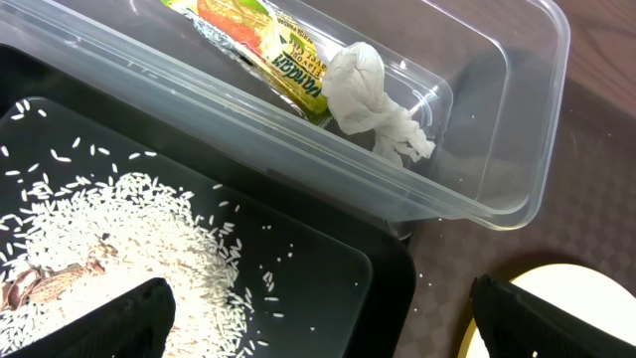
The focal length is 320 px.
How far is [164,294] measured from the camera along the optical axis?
0.311 ft

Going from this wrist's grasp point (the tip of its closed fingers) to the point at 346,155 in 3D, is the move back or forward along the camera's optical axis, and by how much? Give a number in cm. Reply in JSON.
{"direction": "forward", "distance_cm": 3.6}

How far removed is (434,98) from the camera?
0.841 ft

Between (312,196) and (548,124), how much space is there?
0.415 ft

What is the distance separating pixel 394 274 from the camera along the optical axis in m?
0.206

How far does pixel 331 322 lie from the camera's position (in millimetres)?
207

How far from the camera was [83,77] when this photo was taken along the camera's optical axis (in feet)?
0.534

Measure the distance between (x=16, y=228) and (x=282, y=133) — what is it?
0.549 ft

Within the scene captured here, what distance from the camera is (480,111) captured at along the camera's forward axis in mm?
210

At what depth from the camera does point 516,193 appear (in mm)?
145

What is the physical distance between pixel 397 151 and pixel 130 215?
179 mm

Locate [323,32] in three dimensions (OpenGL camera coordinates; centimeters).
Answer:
(0.2, 11.3, -24.7)

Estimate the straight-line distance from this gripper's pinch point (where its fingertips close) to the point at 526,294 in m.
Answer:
0.054

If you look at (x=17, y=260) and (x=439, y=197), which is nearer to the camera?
(x=439, y=197)

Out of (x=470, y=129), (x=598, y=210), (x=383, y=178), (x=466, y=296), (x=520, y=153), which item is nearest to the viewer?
(x=383, y=178)

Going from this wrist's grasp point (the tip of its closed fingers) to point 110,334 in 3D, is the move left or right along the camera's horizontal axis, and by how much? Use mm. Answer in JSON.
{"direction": "left", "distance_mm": 46}

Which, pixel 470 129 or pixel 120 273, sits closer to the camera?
pixel 120 273

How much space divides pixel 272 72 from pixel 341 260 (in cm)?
13.4

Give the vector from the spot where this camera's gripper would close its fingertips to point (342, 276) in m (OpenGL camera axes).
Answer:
(0.016, -0.031, -0.120)

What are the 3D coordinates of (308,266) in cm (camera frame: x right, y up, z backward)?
(-0.8, -5.6, -21.2)

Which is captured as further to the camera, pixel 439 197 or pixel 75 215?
pixel 75 215

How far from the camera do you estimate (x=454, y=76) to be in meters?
0.248

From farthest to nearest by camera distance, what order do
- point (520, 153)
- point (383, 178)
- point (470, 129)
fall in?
point (470, 129) > point (520, 153) > point (383, 178)

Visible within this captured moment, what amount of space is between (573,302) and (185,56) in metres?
0.340

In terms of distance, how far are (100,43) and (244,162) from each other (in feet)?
0.292

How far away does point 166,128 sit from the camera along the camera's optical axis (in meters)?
0.182

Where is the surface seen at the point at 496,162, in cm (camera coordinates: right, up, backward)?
(9.4, 0.9, -17.1)
